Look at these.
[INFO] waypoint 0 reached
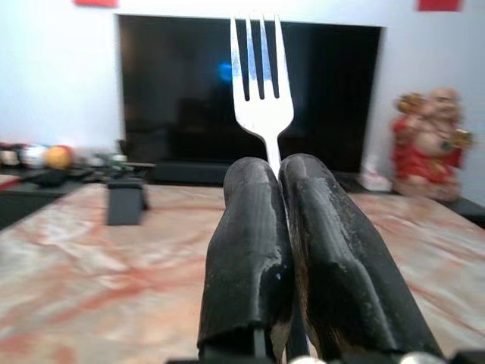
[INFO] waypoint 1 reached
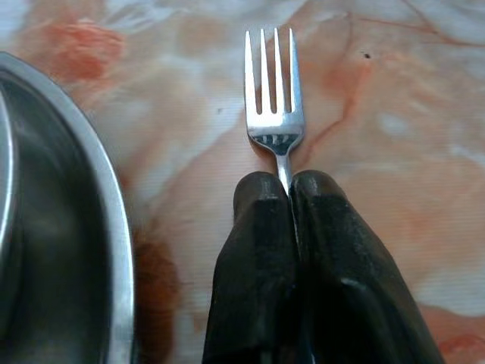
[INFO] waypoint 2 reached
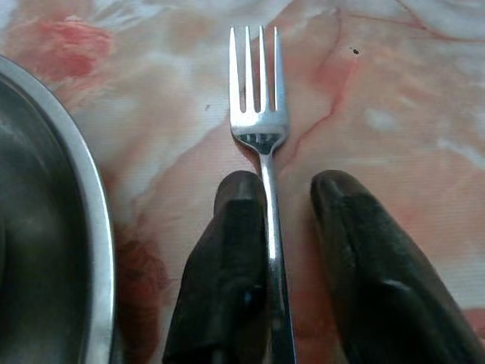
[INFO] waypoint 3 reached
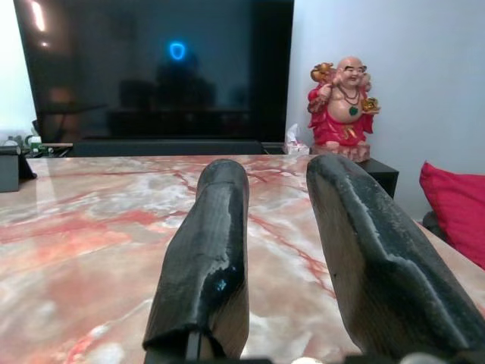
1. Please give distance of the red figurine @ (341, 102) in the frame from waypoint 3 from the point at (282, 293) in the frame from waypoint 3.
Around 123.1 cm, point to point.
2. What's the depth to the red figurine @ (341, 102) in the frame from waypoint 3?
That's 137.1 cm.
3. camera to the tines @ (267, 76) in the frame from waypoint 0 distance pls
Its depth is about 13.3 cm.
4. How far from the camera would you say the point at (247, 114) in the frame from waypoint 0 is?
About 12.4 cm from the camera.
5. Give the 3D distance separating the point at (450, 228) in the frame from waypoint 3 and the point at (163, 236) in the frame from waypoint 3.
My estimate is 79.1 cm.
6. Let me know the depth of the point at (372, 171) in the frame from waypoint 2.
Maybe 11.5 cm.
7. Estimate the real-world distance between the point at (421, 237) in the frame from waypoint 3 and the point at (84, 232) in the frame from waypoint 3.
Around 43.8 cm, point to point.
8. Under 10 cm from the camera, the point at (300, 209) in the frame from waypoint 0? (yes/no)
Yes.
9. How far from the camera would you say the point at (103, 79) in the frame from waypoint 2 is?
That's 13.7 cm.
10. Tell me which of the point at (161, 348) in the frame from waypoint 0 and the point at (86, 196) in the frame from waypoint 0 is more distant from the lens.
The point at (86, 196) in the frame from waypoint 0 is farther.
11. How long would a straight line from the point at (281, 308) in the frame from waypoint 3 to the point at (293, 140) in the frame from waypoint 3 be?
Roughly 125.8 cm in a straight line.
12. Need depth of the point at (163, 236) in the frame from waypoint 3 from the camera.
Roughly 41.2 cm from the viewpoint.
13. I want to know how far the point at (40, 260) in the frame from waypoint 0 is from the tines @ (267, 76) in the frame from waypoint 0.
Roughly 46.8 cm.
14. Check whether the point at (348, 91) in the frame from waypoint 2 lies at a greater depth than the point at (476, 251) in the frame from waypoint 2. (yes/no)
Yes.
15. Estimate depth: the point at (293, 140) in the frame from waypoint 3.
Around 148.6 cm.
